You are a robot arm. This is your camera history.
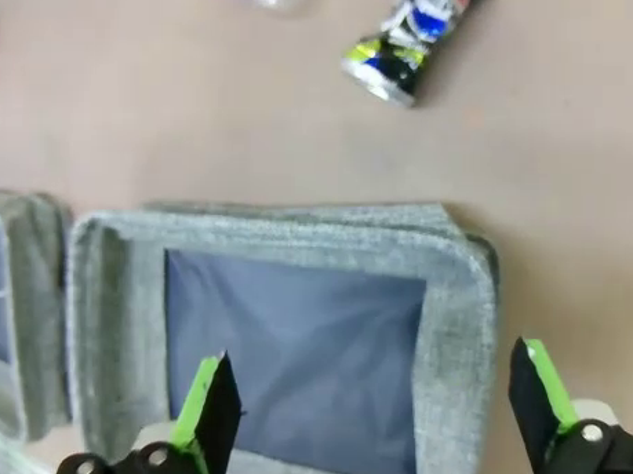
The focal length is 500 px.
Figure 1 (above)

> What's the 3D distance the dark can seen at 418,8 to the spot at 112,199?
285 mm.
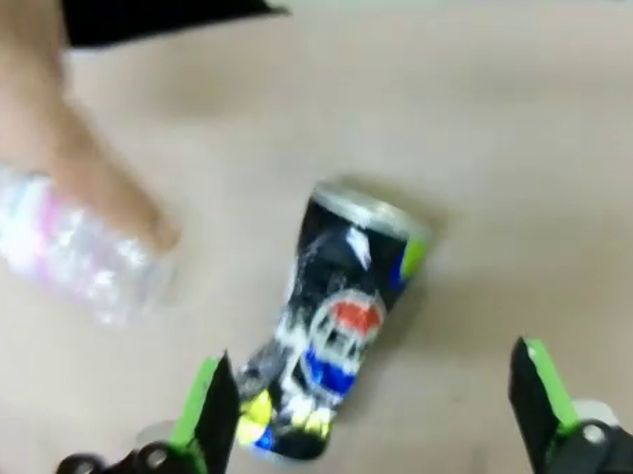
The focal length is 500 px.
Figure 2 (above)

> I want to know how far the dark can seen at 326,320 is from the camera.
184 mm.
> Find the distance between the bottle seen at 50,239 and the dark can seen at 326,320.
130 mm.
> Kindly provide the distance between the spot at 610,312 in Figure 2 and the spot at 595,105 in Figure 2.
92 mm.
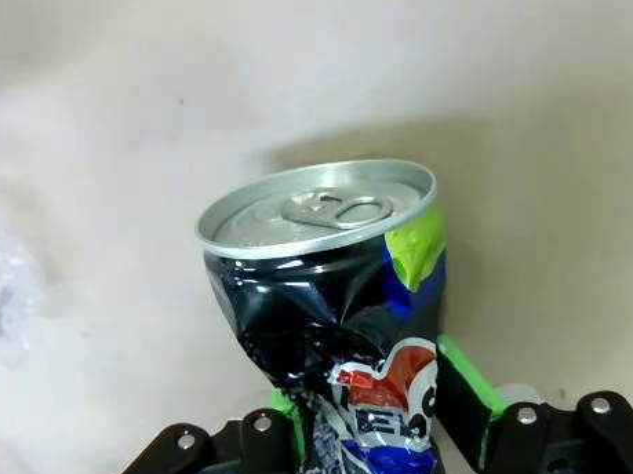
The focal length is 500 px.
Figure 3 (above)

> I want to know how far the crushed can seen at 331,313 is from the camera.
99 mm.
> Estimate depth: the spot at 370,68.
112 mm.
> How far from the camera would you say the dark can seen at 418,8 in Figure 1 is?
259 mm.
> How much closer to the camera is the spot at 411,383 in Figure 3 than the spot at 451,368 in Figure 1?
135 mm.
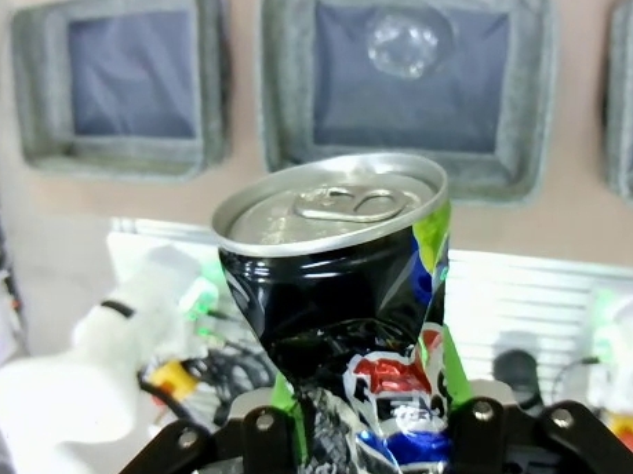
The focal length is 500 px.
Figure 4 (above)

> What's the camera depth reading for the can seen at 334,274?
113 mm.
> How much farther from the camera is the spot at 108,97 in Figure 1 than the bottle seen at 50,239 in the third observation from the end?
187 mm.
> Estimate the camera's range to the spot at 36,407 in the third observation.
210 mm.
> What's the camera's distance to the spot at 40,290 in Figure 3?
169 mm.
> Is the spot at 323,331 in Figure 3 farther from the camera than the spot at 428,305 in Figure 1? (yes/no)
No.
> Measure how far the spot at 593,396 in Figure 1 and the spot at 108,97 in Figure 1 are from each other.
432 mm.
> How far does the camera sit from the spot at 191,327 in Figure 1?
372 mm.
